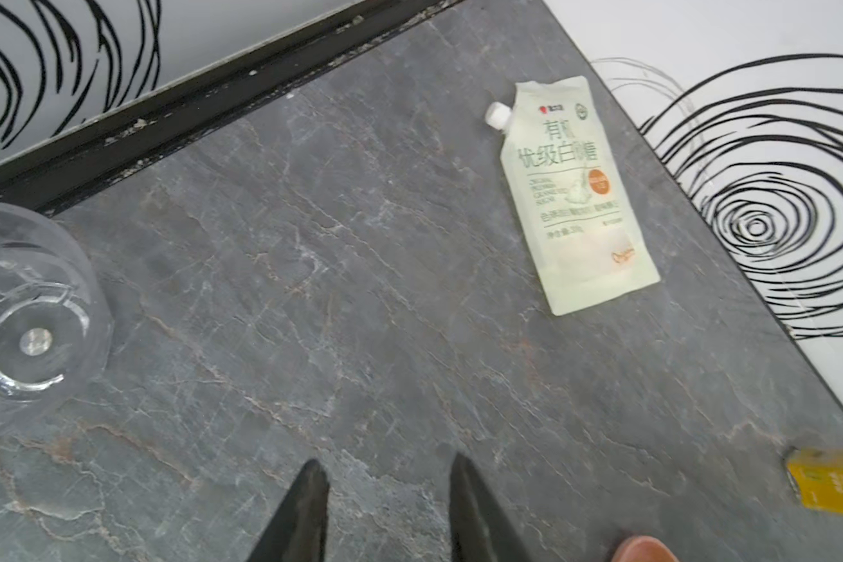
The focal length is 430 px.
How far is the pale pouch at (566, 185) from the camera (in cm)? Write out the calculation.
Real size ≈ 20.2 cm
Endpoints: (530, 82), (607, 300)
Size in pixels = √((607 - 530)² + (300 - 82)²) = 231 px
Depth = focal length × real size / size in pixels = 430 × 20.2 / 231 = 37.6 cm
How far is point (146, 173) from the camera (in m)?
0.275
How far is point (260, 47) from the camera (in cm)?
38.5
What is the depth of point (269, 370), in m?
0.271
